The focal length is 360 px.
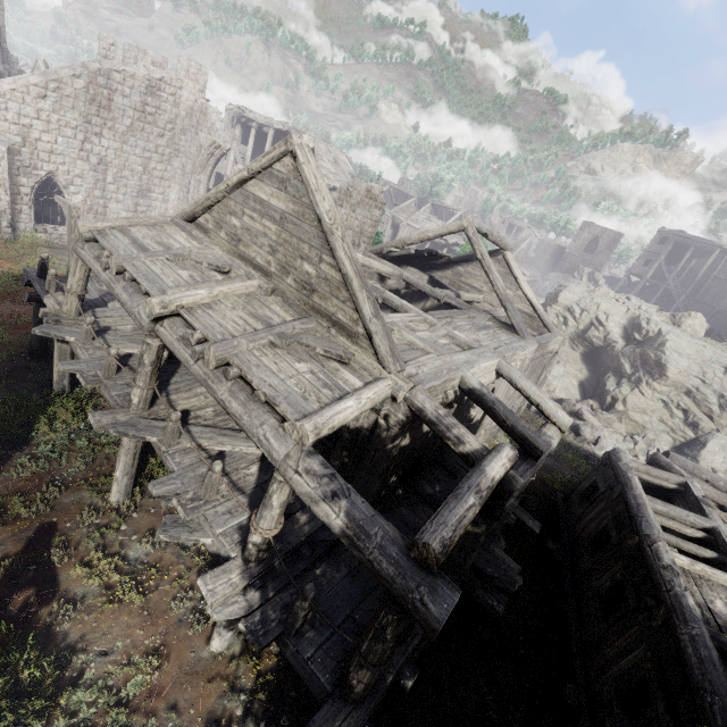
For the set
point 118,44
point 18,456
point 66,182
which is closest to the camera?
point 18,456

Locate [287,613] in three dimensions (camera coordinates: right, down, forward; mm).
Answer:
(-1191, 3949, 5730)

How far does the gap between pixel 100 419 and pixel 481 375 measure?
28.6 ft

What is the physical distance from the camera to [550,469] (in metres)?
16.2

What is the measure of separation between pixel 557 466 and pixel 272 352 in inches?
602

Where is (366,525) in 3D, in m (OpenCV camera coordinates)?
(0.04, 2.08, 4.68)

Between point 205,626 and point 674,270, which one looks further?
point 674,270

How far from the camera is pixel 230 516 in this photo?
6688 millimetres

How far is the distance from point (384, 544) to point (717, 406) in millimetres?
23834

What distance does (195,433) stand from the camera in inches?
310

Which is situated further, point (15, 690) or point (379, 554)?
point (15, 690)

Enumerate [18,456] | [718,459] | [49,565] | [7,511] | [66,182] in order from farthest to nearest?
[66,182], [718,459], [18,456], [7,511], [49,565]

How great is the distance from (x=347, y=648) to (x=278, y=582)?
146cm

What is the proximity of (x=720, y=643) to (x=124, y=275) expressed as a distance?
13.8 metres

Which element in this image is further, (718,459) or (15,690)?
(718,459)

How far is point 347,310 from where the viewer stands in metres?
7.34

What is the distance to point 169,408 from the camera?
8.30 m

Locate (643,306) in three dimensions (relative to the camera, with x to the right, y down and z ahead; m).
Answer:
(19.61, -4.02, 25.45)

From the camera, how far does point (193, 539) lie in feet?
21.0

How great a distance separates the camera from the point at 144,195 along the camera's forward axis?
2352cm

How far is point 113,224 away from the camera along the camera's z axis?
9570 mm

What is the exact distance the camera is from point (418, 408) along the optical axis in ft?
21.7

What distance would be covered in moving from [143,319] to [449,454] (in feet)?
27.6
